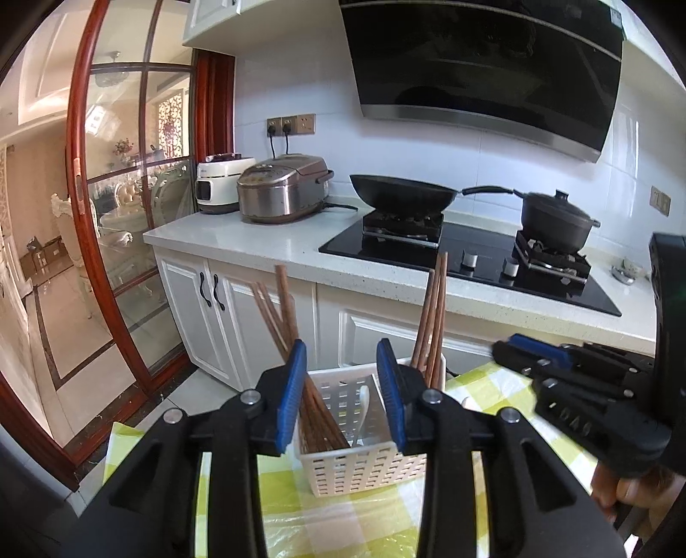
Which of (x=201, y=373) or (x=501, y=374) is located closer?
(x=501, y=374)

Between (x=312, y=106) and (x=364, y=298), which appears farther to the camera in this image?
(x=312, y=106)

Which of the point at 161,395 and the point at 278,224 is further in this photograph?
the point at 161,395

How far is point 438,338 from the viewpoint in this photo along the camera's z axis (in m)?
0.232

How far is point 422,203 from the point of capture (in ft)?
2.008

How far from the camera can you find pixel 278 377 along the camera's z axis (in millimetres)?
95

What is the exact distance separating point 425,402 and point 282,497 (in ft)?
0.900

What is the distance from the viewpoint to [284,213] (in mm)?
796

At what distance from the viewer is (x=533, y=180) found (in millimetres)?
743

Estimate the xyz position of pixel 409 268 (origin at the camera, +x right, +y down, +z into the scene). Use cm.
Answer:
(14.2, -2.9, 54.6)

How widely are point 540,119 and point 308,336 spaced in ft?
3.270

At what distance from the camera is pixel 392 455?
0.180 meters

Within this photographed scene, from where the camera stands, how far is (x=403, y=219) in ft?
2.251

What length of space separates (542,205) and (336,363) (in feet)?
2.273

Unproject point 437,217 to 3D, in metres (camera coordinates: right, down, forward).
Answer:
(0.275, -0.186, 0.711)

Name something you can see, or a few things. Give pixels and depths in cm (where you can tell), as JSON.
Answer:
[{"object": "white counter", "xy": [266, 244], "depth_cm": 66.6}, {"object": "white spoon", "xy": [362, 412]}, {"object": "white perforated utensil basket", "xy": [365, 465], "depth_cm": 18.2}, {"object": "red-framed glass door", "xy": [107, 214]}, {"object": "lidded pot", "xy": [557, 219], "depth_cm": 48.1}, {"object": "wok", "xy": [403, 193], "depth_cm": 60.2}]

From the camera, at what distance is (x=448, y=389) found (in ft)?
1.218

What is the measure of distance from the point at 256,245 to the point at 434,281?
1.775 feet
